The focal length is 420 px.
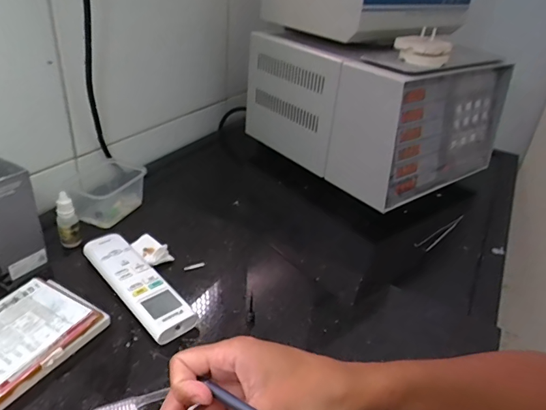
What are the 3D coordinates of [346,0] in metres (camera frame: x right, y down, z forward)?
(0.117, -0.329, 0.679)

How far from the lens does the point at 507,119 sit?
2.905 feet

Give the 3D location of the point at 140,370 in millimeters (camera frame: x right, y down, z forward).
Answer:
(-120, 150, 384)

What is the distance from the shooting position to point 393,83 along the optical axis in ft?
1.834

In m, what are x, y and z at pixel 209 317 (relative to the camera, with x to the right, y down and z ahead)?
(-0.067, 0.118, 0.442)

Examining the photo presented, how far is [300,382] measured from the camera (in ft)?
0.869

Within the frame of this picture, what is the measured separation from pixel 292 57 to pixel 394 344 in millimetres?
494

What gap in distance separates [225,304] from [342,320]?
127 mm

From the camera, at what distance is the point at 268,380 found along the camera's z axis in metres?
0.266

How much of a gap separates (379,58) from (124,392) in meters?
0.544

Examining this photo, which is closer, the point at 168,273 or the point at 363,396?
the point at 363,396

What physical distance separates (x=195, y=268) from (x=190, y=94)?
686mm

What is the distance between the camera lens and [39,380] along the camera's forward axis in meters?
0.360

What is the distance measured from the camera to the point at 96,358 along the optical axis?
1.282 feet

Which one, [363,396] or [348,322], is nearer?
[363,396]

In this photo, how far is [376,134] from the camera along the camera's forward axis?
0.612 m

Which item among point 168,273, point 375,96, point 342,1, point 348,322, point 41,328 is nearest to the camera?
point 41,328

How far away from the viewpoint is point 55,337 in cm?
38.0

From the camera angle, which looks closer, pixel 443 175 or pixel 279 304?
pixel 279 304

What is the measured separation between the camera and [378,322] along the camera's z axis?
0.449 metres

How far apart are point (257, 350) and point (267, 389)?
2.7cm

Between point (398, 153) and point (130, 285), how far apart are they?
0.410 m

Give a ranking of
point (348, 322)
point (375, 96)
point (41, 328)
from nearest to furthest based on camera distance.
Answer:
point (41, 328)
point (348, 322)
point (375, 96)
